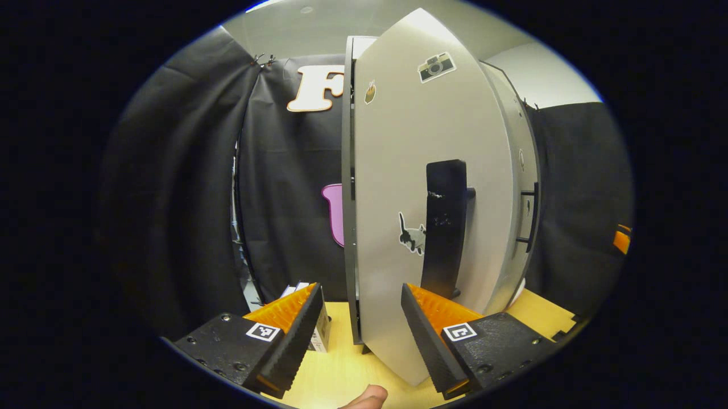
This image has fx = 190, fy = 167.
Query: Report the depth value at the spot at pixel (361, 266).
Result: Close to 297 mm.
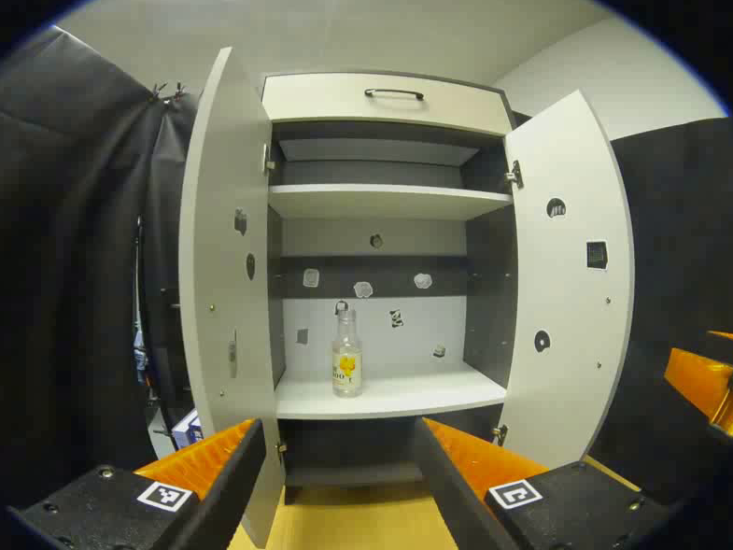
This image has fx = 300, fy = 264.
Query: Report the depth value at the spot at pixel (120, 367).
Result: Close to 562 mm.
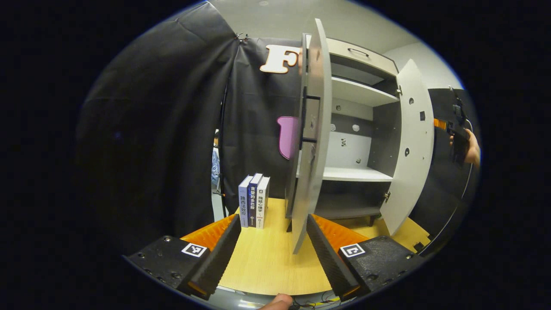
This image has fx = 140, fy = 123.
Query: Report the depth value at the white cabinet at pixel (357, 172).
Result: Close to 563 mm.
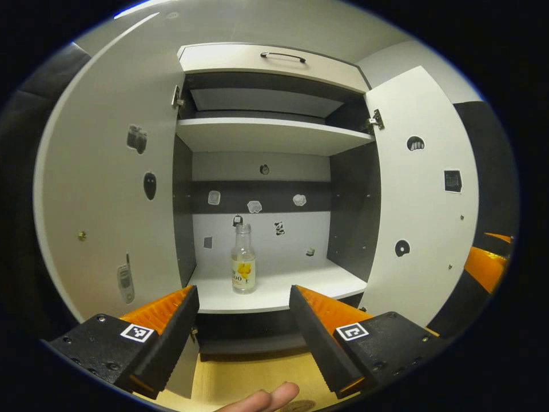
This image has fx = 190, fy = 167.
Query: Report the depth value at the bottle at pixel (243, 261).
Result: Close to 385 mm.
